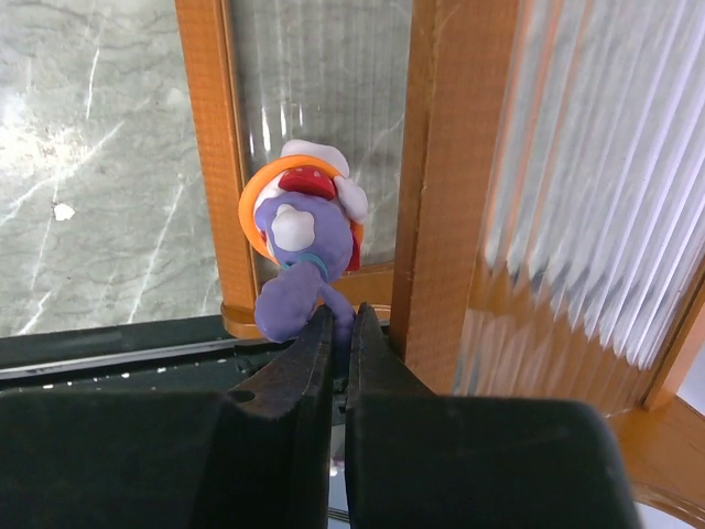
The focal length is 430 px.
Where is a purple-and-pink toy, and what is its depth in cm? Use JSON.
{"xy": [302, 204], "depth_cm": 15.9}
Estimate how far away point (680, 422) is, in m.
0.182
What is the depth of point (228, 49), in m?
0.183
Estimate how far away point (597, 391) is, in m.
0.180
